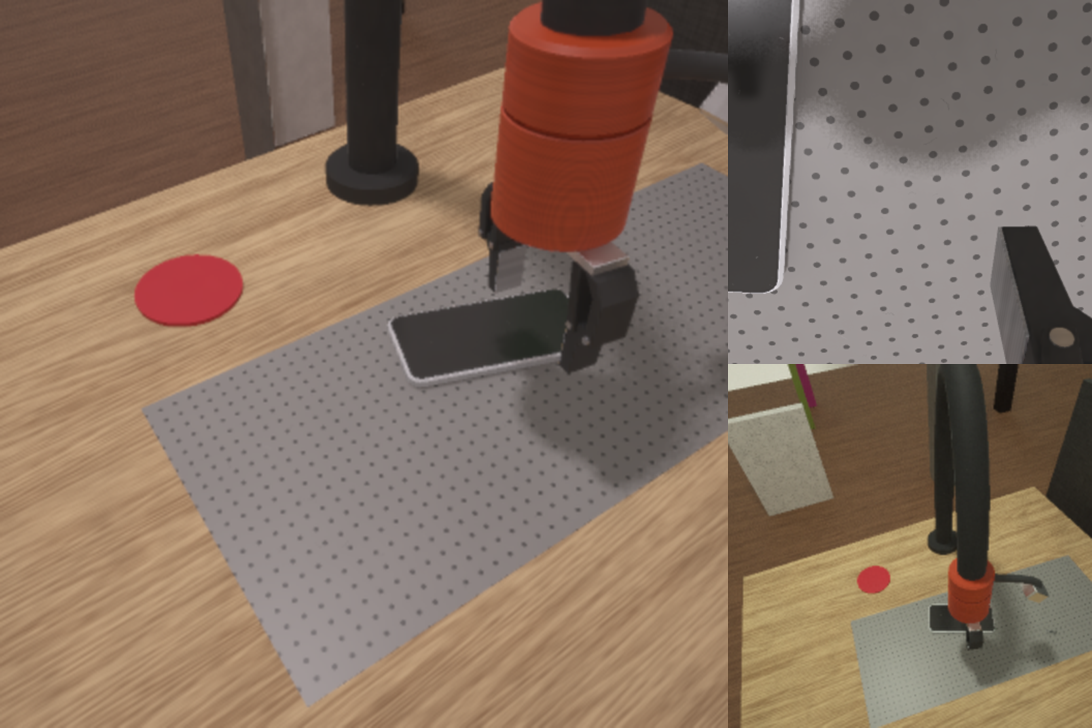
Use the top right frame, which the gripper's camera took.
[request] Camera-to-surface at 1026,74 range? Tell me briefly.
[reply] Around 19.2 cm.
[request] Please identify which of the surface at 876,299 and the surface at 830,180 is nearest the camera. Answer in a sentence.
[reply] It's the surface at 830,180.
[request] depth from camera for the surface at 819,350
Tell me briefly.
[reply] 26.6 cm or so.
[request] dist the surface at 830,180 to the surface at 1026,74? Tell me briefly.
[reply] Estimated: 7.8 cm.
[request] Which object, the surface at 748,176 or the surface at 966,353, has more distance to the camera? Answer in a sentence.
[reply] The surface at 966,353 is the farther one.
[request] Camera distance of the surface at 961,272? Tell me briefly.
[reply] Estimated at 24.3 cm.
